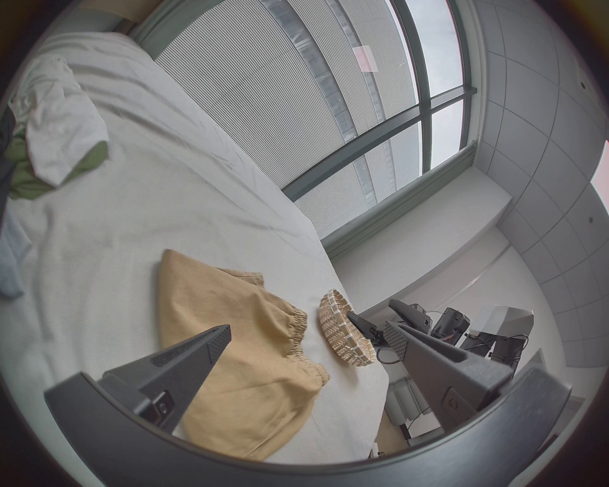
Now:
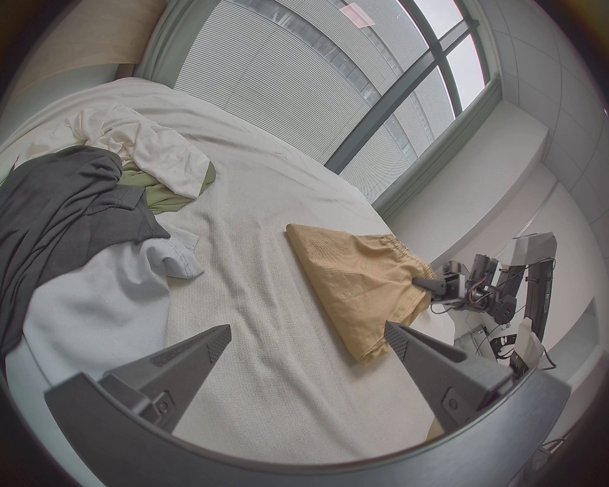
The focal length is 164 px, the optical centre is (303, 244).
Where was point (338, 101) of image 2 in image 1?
[313, 128]
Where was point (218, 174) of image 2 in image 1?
[107, 161]
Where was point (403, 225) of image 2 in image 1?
[349, 267]
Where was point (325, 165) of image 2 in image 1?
[283, 188]
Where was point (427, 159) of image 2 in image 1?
[385, 207]
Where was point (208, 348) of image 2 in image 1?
on the gripper
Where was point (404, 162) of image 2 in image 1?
[362, 205]
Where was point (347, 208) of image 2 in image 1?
[285, 240]
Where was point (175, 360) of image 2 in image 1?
on the gripper
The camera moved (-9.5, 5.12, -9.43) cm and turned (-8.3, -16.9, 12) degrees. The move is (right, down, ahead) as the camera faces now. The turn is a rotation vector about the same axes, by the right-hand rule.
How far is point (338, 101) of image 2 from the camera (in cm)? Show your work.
Match in image 1: (313, 128)
Lens distortion: too large to triangulate
Depth ≈ 98.8 cm
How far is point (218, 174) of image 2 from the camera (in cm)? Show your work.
Match in image 1: (107, 161)
Lens distortion: too large to triangulate
Depth ≈ 29.2 cm
